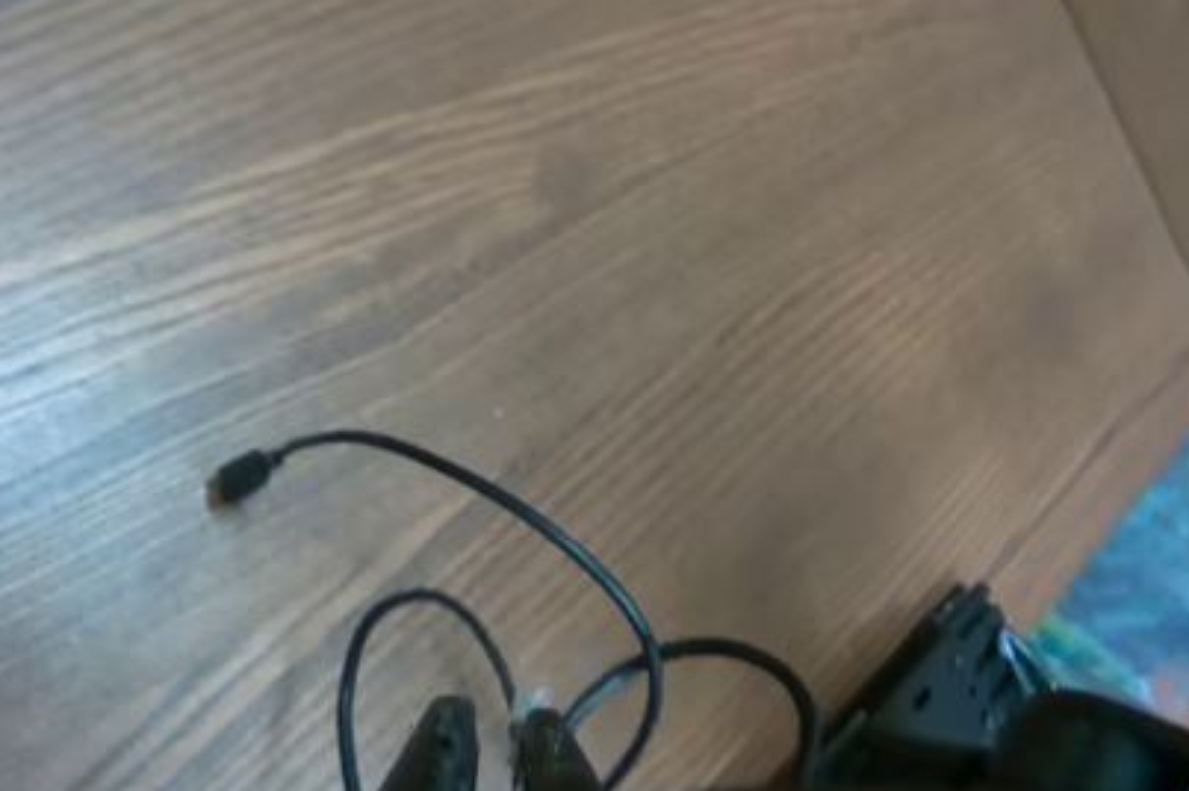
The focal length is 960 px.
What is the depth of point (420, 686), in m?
0.395
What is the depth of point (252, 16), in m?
0.411
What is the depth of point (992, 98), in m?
0.668
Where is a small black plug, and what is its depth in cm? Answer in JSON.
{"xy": [243, 473], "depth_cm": 37.3}
